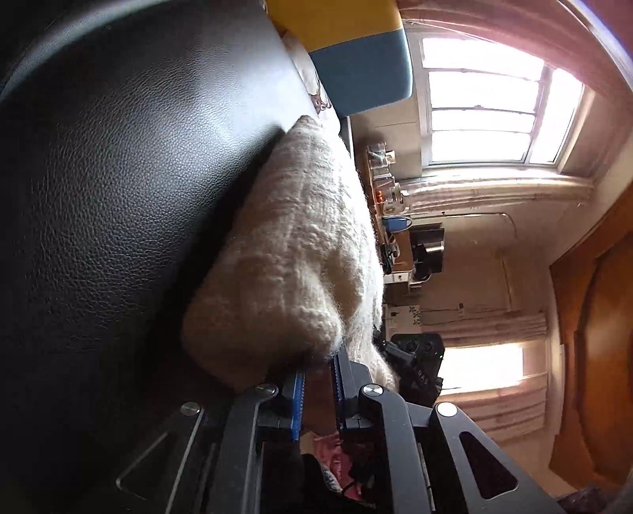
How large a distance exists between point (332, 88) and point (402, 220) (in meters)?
1.428

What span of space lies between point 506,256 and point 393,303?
1.781m

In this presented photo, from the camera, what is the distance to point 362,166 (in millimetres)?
1316

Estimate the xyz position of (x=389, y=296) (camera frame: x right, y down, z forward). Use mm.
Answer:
(931, 244, 2994)

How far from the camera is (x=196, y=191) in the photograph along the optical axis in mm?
133

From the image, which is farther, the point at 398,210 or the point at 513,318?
the point at 513,318

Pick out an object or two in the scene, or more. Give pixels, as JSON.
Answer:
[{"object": "bright window", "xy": [487, 107]}]

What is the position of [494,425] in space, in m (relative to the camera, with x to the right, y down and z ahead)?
(2.291, 1.901, 2.044)

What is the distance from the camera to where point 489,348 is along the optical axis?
2.434 meters

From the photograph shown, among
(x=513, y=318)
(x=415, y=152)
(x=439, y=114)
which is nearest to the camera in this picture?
(x=439, y=114)

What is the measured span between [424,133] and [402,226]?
3.107 ft

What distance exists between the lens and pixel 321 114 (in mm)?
731

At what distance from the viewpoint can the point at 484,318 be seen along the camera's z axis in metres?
2.563

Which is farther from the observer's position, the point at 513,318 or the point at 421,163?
the point at 513,318

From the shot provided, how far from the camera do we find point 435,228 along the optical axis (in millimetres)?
2344

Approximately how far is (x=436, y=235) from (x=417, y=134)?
1.353m

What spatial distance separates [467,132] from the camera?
125.4 cm

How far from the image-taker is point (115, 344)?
3.07 inches
